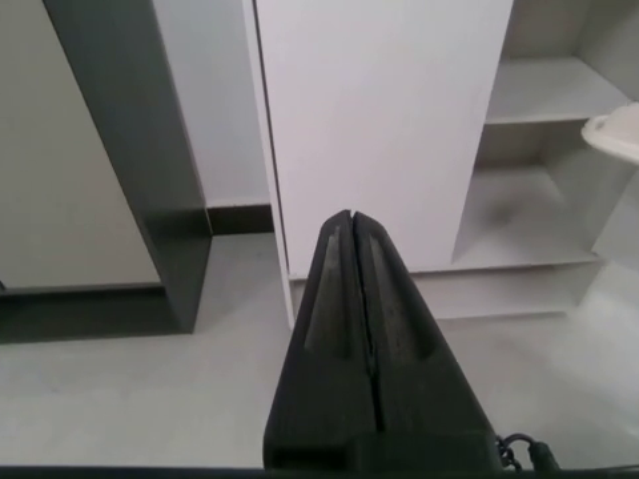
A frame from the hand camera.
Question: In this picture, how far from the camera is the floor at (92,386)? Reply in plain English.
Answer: Approximately 65.6 cm.

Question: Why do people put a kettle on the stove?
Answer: They do it to boil water, often for tea or other hot drinks.

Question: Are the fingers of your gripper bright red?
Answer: No, my gripper's fingers are black.

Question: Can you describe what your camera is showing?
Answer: My black gripper points out over a pale floor towards a white cabinet with some open shelves, with a grey piece of furniture on the left and part of a white object at the right edge.

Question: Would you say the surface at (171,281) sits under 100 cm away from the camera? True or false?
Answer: True.

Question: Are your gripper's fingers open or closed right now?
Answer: Closed together

